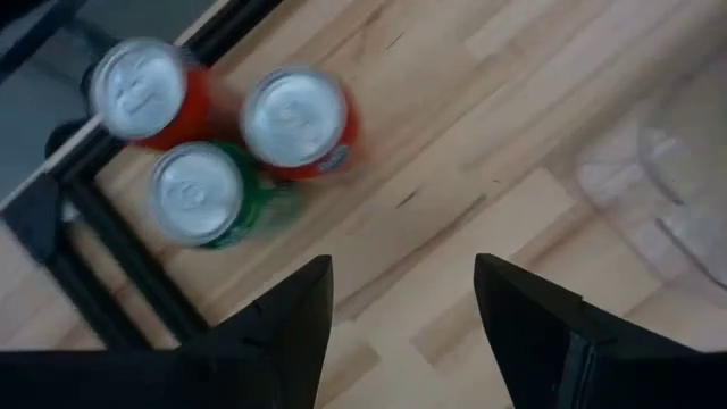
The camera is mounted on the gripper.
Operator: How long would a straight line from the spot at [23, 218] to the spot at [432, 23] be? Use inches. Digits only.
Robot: 15.4
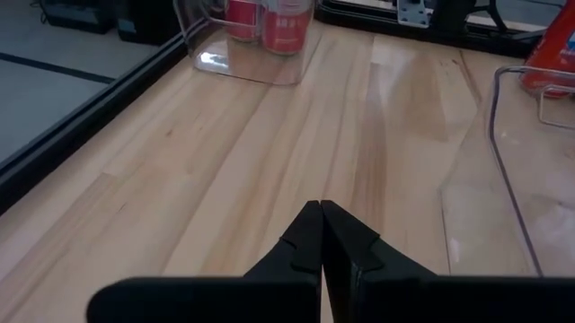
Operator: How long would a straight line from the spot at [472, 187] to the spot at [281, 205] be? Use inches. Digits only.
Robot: 7.0
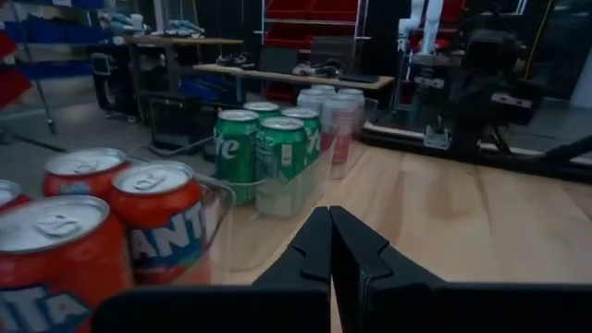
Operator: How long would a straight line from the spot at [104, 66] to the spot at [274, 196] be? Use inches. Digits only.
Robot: 164.9
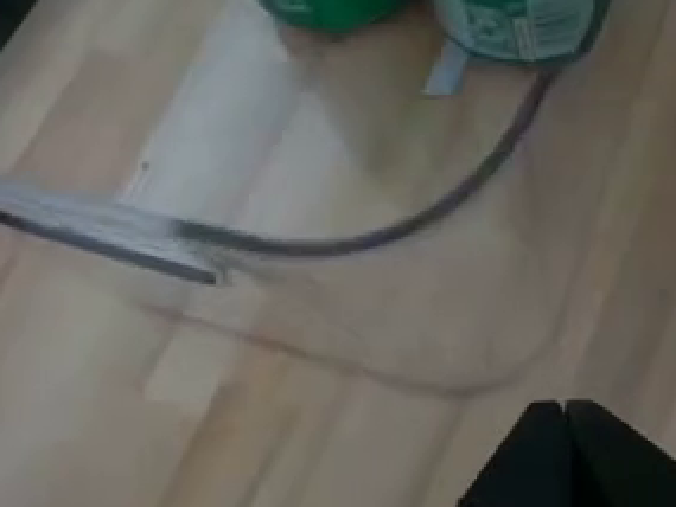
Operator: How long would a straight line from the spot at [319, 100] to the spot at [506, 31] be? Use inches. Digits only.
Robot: 2.6
